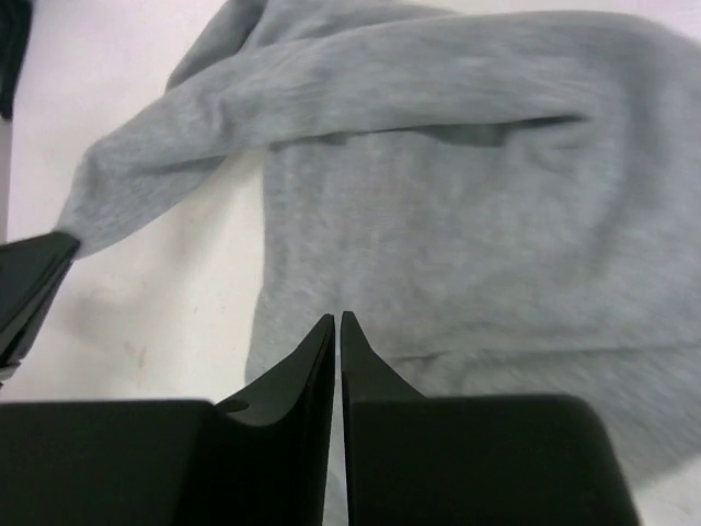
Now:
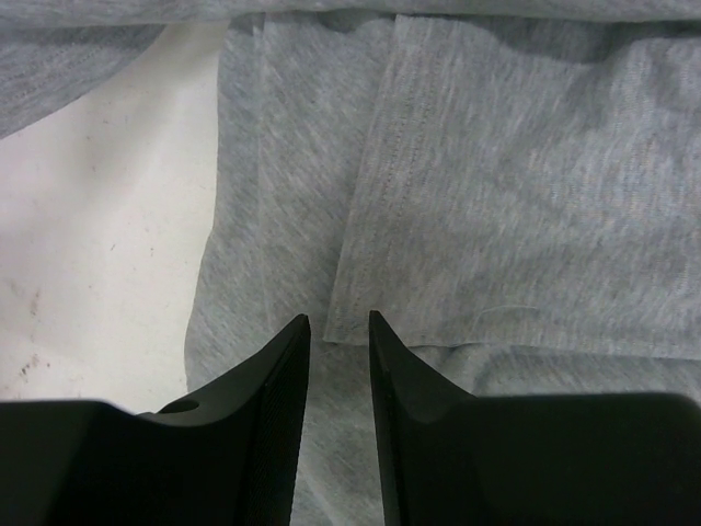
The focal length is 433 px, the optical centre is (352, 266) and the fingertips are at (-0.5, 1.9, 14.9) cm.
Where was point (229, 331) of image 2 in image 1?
[274, 358]
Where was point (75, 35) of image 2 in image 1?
[174, 168]
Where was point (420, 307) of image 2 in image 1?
[403, 328]
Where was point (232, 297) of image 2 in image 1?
[275, 333]
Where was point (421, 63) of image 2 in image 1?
[384, 161]
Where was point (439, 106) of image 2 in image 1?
[399, 187]
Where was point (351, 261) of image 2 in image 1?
[349, 296]
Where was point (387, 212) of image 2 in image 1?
[370, 260]
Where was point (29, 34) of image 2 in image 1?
[149, 171]
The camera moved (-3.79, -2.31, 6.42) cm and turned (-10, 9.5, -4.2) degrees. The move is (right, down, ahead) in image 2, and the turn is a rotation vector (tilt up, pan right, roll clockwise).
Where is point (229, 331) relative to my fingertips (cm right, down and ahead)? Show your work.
Match in image 1: (274, 358)
Lens distortion: small
Without the rotation = (274, 358) rotated by (10, -9.5, 4.2) degrees = (195, 275)
Disparity in y = 275 - 331 = -56 px
Pixels from centre = 275 - 266 = 9 px
Depth = (focal length * move down - pixels from centre * move ahead) / disparity = (433 * (-2.31) - 9 * 6.42) / (-56) = (-1000.23 - 57.78) / (-56) = -1058.01 / (-56) = 18.9 cm
Right of the camera = (x - centre x) * depth / focal length = (229 - 352) * 18.9 / 433 = -5.4 cm
Down from the camera = (y - centre y) * depth / focal length = (331 - 266) * 18.9 / 433 = 2.8 cm
From the fingertips = (right, down, depth) - fingertips = (-5.4, 2.8, 18.9) - (-0.5, 1.9, 14.9) = (-4.9, 0.9, 4.0) cm
Between the fingers? no
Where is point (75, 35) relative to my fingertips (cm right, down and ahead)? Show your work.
Match in image 1: (174, 168)
Lens distortion: too large to triangulate
Depth by eye ≈ 17.9 cm
Right of the camera ≈ -11.7 cm
Down from the camera ≈ -9.7 cm
From the fingertips = (right, down, depth) - fingertips = (-11.7, -9.7, 17.9) - (-0.5, 1.9, 14.9) = (-11.2, -11.6, 3.0) cm
Between the fingers? no
